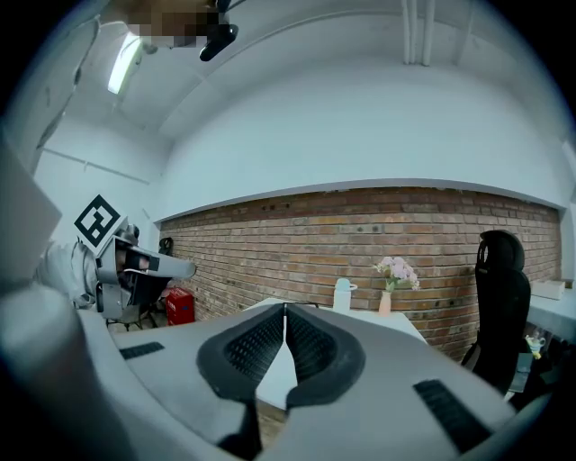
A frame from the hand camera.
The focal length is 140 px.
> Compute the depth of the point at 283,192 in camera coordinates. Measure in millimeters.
About 800 mm
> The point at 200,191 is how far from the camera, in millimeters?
About 1132 mm
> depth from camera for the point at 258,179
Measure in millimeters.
About 841 mm
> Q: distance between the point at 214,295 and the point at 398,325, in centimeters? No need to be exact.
About 130 cm
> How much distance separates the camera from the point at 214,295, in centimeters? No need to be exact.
About 106 cm
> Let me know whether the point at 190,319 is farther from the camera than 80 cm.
Yes
